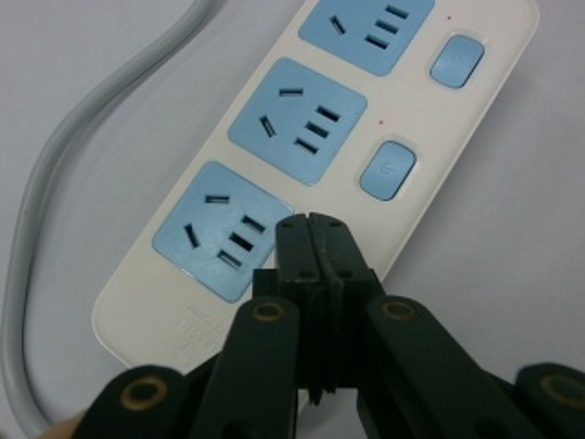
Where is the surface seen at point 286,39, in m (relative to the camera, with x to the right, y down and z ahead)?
(-0.002, -0.061, 0.133)

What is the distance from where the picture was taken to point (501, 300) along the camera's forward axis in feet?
0.447

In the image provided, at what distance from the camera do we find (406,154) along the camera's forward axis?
120mm

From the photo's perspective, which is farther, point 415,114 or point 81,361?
point 81,361

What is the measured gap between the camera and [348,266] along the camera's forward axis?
0.080 metres

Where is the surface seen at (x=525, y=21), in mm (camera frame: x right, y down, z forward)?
(73, -62, 127)

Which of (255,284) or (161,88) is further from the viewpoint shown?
(161,88)

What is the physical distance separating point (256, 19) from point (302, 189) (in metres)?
0.094

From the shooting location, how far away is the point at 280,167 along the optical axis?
4.86 inches

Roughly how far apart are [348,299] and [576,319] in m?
0.102

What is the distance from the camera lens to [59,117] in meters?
0.170

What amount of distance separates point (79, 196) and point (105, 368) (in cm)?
7.0

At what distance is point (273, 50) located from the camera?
0.436 ft

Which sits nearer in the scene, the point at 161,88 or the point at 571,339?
the point at 571,339

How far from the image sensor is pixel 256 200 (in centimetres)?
12.2

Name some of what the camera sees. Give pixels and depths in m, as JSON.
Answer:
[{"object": "strip", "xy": [454, 138], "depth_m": 0.121}]

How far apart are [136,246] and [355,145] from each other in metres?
0.075

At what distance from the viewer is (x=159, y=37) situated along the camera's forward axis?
0.562ft
